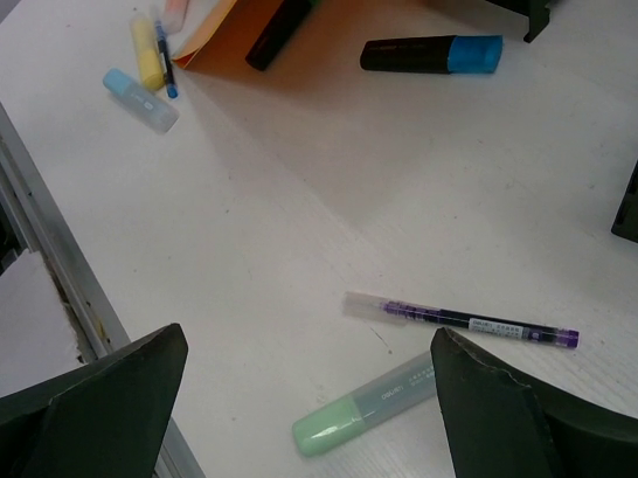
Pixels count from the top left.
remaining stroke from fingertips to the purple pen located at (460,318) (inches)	3.1
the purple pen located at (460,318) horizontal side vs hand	right
